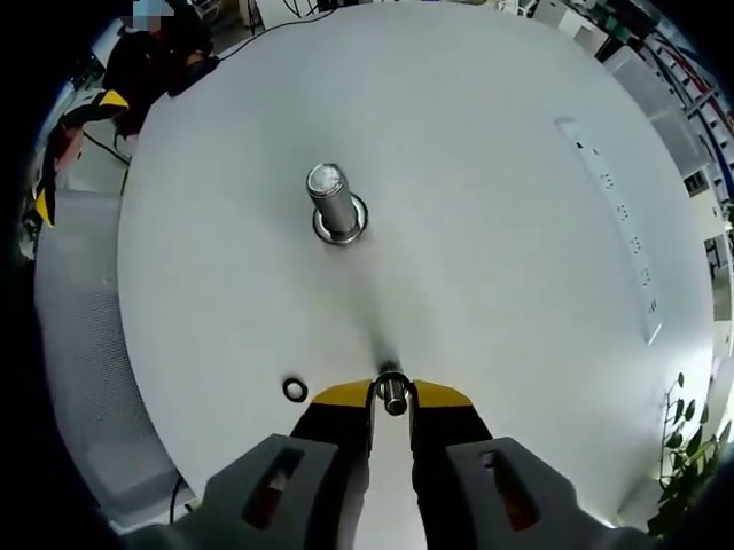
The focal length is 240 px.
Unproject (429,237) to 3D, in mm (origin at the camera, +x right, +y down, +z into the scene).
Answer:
(36, -29, 169)

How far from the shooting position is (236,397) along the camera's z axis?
152 mm

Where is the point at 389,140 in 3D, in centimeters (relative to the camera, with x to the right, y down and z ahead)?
(0.9, -11.7, 18.3)

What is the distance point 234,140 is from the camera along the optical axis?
0.615 feet

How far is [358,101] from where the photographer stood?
0.191 metres

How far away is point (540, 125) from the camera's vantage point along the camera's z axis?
0.190 meters

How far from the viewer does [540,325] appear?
0.520ft

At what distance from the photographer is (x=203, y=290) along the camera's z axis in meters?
0.165

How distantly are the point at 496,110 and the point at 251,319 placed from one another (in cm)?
30.4

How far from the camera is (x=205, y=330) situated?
0.160 metres

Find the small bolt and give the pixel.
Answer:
(392,393)

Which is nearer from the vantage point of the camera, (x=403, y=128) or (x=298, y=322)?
(x=298, y=322)

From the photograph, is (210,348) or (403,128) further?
(403,128)

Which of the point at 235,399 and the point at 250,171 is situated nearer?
the point at 235,399

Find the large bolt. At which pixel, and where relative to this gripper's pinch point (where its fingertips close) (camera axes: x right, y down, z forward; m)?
(334, 203), offset (-0.026, -0.098, -0.013)

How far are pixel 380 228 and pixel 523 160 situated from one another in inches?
6.12

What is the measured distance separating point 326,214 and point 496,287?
0.126 m

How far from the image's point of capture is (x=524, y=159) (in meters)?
0.181

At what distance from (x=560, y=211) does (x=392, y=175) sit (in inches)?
6.21
